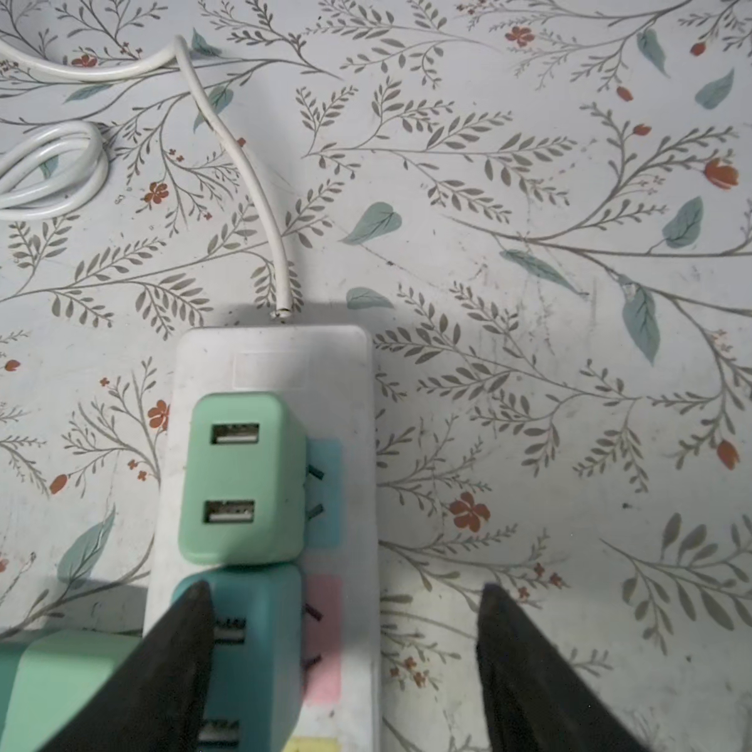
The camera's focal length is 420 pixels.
Which side edge, left or right, would the plug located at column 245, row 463 leave the frame through if it took the shortest horizontal path out?
left
If the image were cropped to keep only x < width / 2, would the plug be cut out?
no
